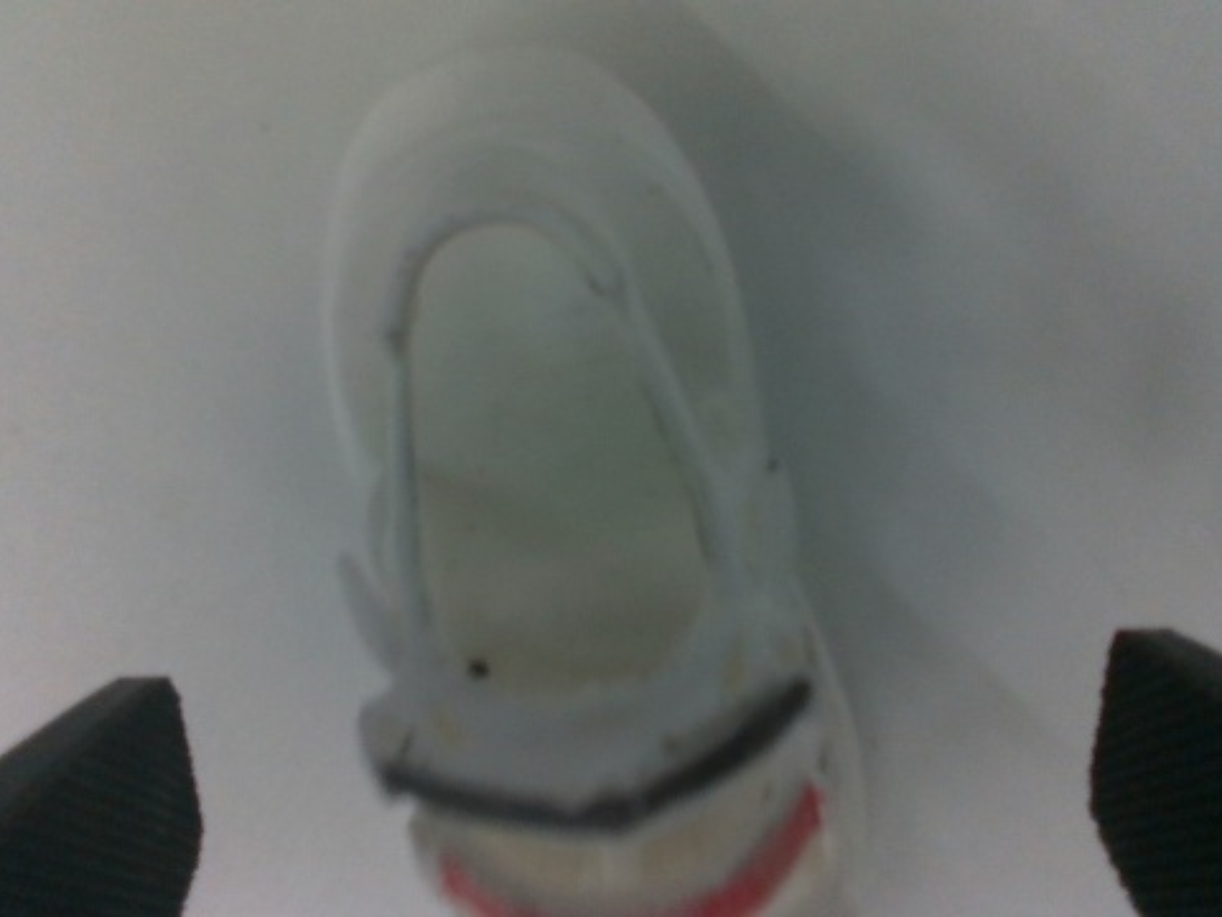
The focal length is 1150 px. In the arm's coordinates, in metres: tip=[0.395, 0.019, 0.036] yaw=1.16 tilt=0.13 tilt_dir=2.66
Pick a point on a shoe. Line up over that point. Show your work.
Shoe: at (553, 510)
Where the gripper would land: (628, 608)
Error right in the picture ≈ -0.010 m
Error up in the picture ≈ 0.014 m
Picture right, in the arm's axes = (cos(yaw), sin(yaw)) = (cos(1.16), sin(1.16)) = (0.399, 0.917)
Picture up, in the arm's axes = (-sin(yaw), cos(yaw)) = (-0.917, 0.399)
Move = error right × picture right + error up × picture up = -0.010 × (0.399, 0.917) + 0.014 × (-0.917, 0.399) = (-0.017, -0.004) m
Target = tip + move = (0.395, 0.019) + (-0.017, -0.004) = (0.378, 0.015) m
Distance to move = √((-0.017)² + (-0.004)²) = 0.017 m
Lined up to begin with (within 0.02 m)? 0.017 < 0.02, so yes
